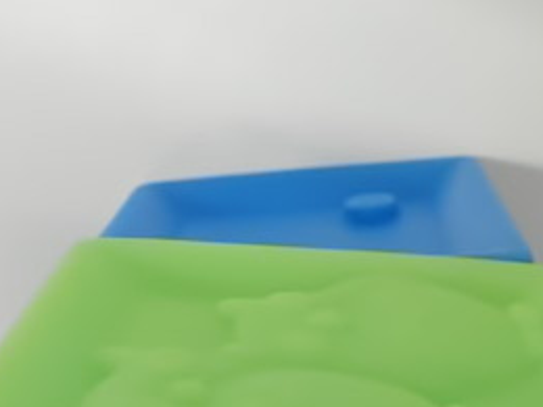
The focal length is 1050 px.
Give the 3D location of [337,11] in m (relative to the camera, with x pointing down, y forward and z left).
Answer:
(-0.029, 0.162, -0.010)

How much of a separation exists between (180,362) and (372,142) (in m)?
0.084

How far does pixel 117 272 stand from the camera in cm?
10.6

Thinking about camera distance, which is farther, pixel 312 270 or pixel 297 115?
pixel 297 115

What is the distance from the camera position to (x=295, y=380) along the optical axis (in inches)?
3.46

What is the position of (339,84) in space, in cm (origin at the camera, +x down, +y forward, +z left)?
(-1.8, 16.5, -1.1)

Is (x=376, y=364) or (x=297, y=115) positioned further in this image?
(x=297, y=115)

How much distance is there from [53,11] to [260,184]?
4.1cm

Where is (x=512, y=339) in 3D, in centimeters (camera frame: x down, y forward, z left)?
(1.3, 9.7, -2.2)

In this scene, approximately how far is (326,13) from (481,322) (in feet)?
0.250

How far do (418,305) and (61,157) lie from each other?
8.6cm

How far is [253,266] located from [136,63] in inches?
2.64

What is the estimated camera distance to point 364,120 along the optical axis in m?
0.166

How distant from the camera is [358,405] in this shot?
85mm

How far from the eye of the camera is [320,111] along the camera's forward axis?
6.53 inches

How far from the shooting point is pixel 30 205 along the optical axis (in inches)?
6.77

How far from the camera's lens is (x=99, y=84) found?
0.167 m

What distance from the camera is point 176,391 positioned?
0.281 feet

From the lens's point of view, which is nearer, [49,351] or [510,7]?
[49,351]

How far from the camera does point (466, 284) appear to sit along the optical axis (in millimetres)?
106
